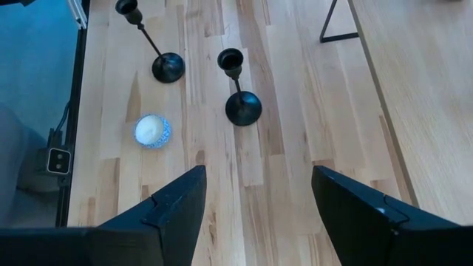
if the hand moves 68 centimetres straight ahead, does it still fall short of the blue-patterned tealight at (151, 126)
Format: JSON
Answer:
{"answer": false}
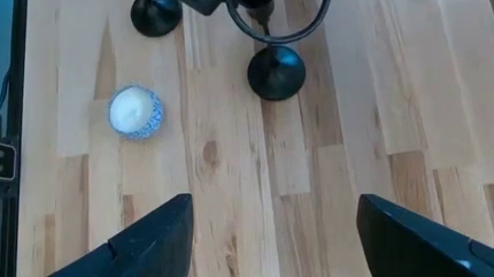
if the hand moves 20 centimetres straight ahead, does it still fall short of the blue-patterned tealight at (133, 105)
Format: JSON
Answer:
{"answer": true}
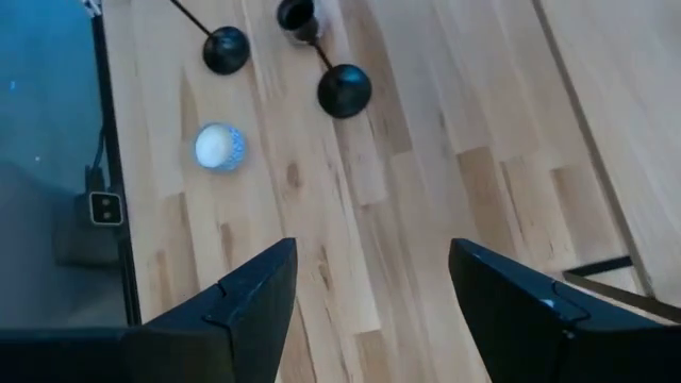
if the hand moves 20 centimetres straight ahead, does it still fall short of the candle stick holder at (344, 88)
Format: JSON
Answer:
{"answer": true}
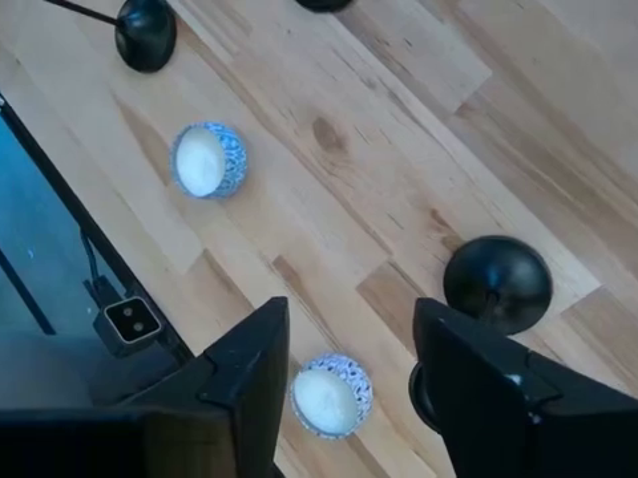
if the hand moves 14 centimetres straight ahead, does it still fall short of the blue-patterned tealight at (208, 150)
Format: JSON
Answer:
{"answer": true}
